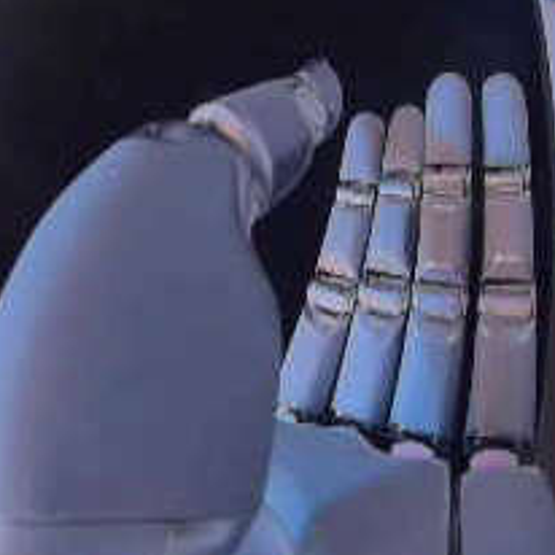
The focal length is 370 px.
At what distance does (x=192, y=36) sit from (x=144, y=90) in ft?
0.52

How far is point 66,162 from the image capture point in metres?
0.85

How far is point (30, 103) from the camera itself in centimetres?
91.1

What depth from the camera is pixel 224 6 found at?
0.75m

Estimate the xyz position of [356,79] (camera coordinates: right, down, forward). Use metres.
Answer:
(0.163, -0.312, 0.673)

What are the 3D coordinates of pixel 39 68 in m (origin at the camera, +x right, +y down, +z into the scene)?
(-0.753, -0.506, 0.912)

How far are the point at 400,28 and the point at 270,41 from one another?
279 millimetres

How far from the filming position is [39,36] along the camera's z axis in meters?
0.93

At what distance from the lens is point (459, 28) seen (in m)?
0.61

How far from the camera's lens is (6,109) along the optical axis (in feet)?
3.10

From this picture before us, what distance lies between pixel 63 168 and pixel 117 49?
0.975 ft

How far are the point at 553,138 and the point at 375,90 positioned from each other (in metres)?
0.47

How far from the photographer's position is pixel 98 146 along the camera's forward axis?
823 millimetres

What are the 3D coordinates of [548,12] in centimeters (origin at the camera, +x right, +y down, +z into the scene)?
(23.8, -17.0, 22.8)

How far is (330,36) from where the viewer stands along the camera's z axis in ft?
2.26

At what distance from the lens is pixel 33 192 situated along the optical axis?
885mm
